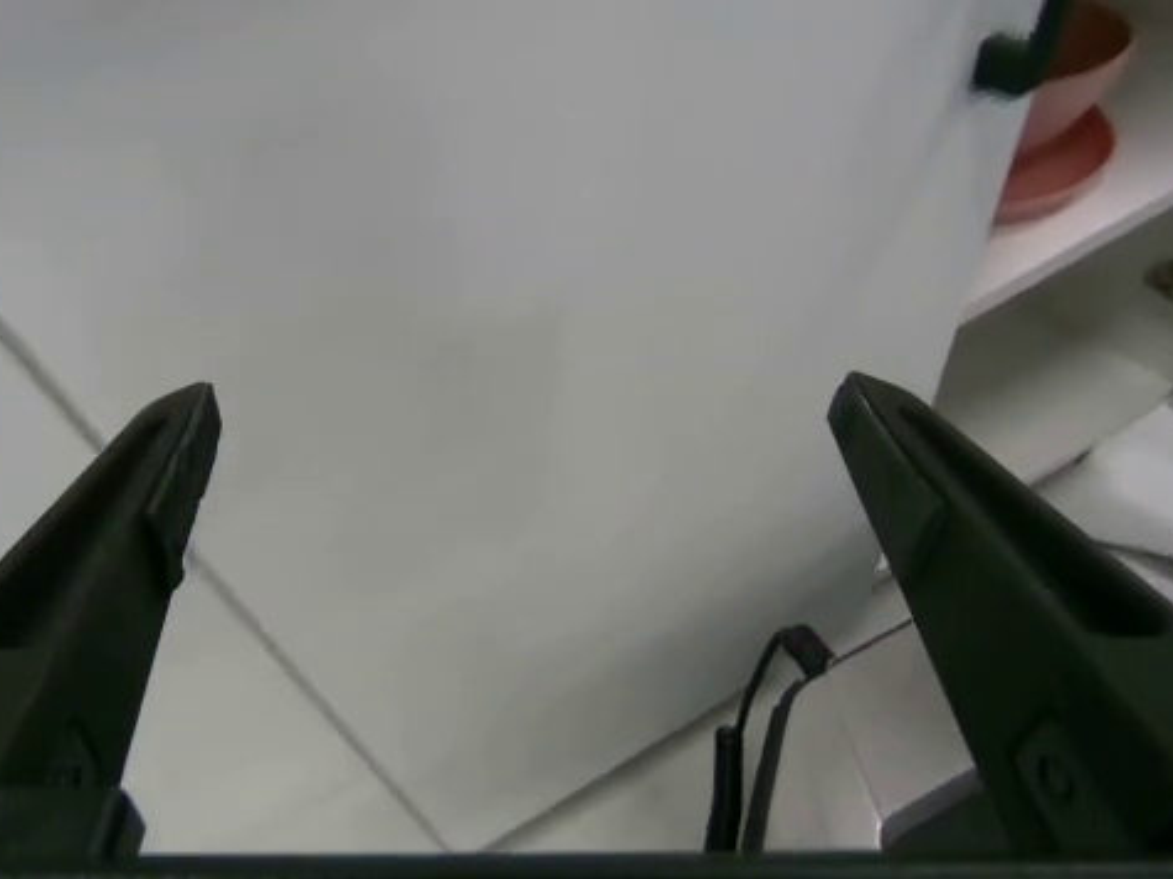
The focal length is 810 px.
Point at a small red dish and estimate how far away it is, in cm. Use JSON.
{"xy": [1055, 174], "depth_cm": 50.4}
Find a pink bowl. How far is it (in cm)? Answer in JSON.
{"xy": [1105, 58], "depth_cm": 50.1}
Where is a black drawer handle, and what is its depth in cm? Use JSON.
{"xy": [1011, 58], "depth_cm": 29.6}
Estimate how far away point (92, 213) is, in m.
0.185
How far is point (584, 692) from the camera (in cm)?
48.3
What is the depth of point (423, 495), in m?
0.299
